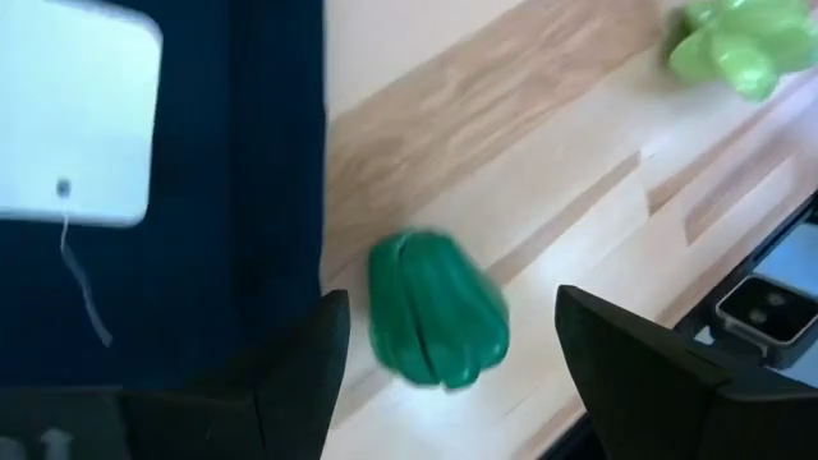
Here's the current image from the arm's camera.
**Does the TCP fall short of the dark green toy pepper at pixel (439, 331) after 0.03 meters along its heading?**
no

